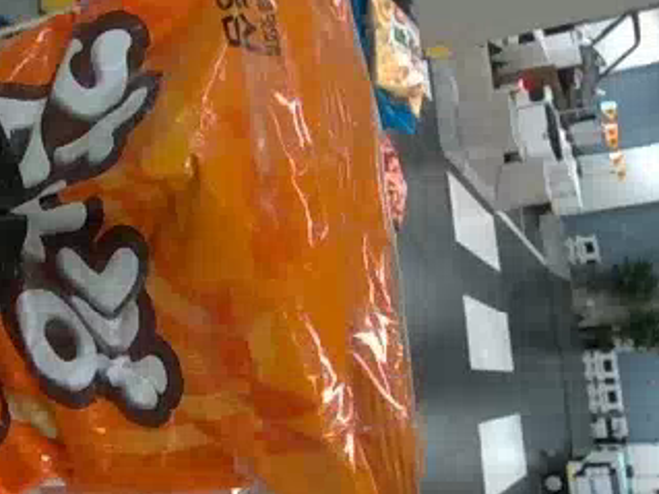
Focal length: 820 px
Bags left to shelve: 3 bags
Question: What's the z-distance of the point located at 267,193 from the camera, in centimeters?
Answer: 18.8

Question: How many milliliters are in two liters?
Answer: There are 2000 milliliters in two liters.

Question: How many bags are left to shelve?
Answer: There are 3 bags left to shelve.

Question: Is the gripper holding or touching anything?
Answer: No gripper fingers can be seen, so it isn't clear whether the orange package up close is being held.

Question: Estimate the true distance between the surface at 257,141 and the point located at 267,193. In centimeters, please.
Answer: 1.2

Question: In this image, is the surface at 302,127 over 32 centimetres away from the camera? Write 1 for yes and 0 for no.
Answer: 0

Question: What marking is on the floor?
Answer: A row of white four-sided patches

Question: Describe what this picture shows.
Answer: A shiny orange snack bag with Korean lettering fills much of a sideways view of a room with a dark floor marked with white patches, with more packages and white furniture behind it.

